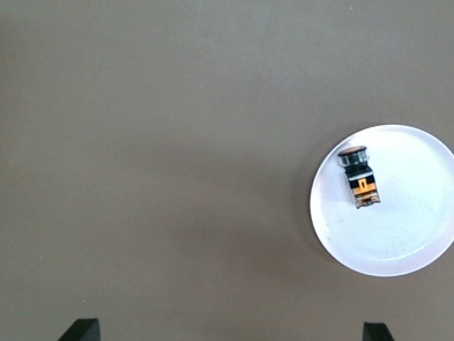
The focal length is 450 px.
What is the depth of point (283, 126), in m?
0.542
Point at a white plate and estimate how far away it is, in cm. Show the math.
Location: (394, 237)
Edge pixels: (388, 125), (388, 275)
Size in the image = 275 - 125 = 150 px
Physical size ≈ 18.7 cm
Distance from the camera = focal length × physical size / size in the image = 450 × 18.7 / 150 = 56.1 cm
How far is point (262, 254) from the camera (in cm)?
57.1
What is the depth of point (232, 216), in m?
0.564
